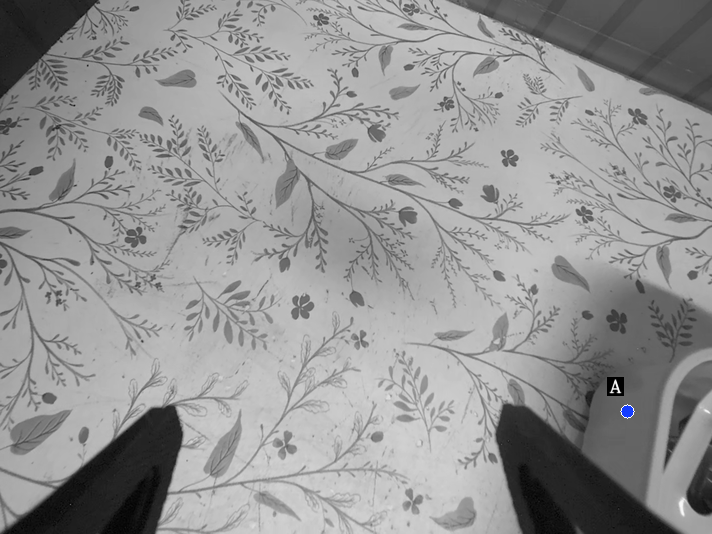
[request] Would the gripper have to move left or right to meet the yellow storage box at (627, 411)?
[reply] right
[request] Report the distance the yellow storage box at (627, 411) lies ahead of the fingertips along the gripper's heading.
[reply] 6.5 centimetres
